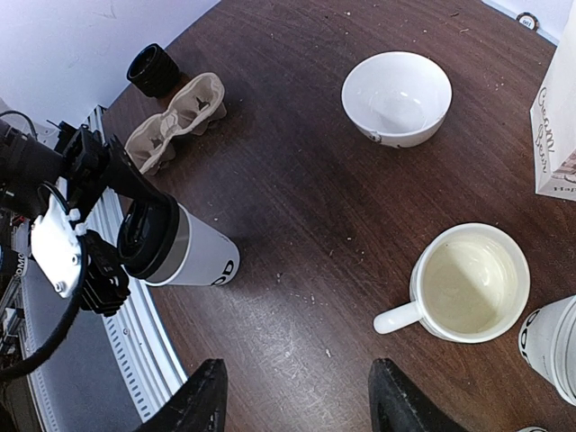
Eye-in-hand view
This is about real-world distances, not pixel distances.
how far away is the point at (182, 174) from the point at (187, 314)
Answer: 8.4 in
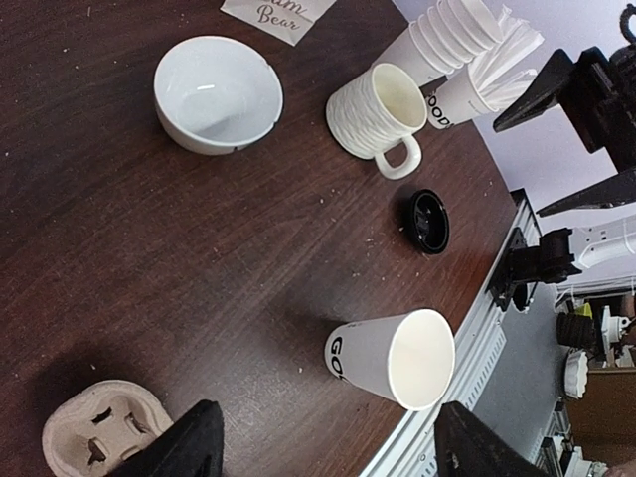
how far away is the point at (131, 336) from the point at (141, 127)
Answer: 7.4 in
